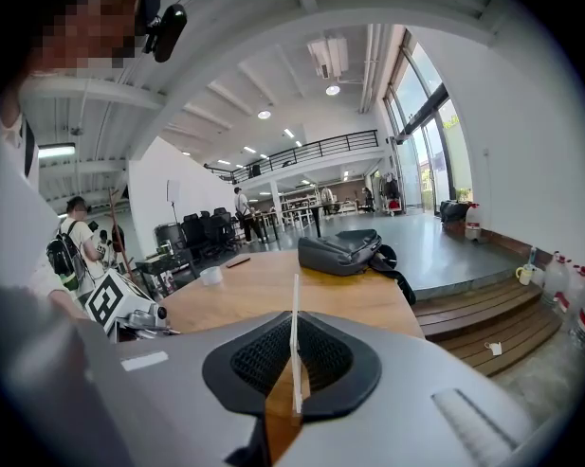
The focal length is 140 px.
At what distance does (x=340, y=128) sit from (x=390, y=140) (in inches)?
85.08

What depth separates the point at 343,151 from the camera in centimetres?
509.6

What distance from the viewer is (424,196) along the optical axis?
2.989 meters

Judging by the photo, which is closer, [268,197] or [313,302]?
[313,302]

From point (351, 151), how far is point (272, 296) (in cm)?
614.1

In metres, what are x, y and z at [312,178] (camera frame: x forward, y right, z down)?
(5.814, 0.831, -2.328)

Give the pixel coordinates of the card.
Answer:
(294, 345)

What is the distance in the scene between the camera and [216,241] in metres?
2.965

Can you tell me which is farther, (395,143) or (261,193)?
(261,193)

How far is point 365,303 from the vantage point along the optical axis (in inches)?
13.02

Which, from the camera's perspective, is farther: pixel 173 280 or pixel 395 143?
pixel 395 143

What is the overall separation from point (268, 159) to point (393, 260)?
6.609 m

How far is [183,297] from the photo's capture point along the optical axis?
53.1 centimetres

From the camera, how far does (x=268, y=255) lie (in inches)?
37.58

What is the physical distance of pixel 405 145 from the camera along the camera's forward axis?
10.490 ft

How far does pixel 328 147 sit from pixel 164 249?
19.940ft

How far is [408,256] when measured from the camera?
140.2cm

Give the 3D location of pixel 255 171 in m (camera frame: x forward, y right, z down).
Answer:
(6.190, -1.690, -2.817)
